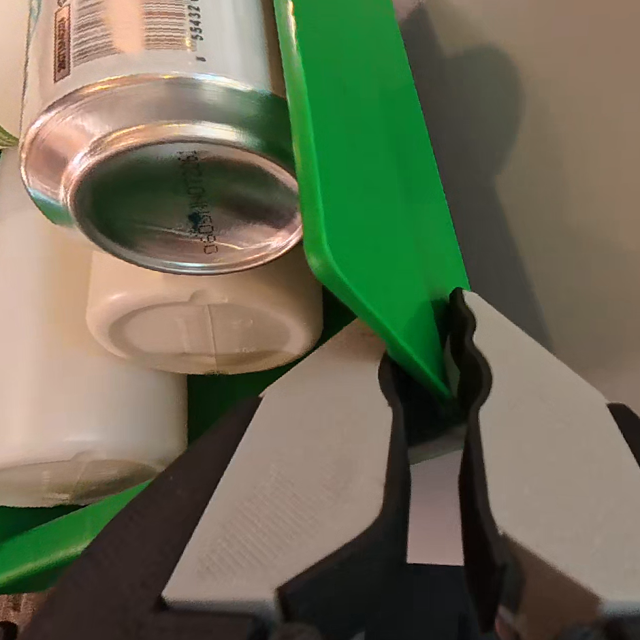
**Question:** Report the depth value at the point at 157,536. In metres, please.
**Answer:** 0.075 metres

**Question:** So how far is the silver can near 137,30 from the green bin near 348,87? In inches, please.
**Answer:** 1.5 inches

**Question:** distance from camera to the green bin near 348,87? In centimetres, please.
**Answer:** 11.8 centimetres

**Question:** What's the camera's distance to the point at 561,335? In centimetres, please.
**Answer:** 19.1 centimetres

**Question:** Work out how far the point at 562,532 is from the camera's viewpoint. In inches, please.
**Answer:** 2.6 inches

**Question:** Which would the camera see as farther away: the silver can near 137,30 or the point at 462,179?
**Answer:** the point at 462,179

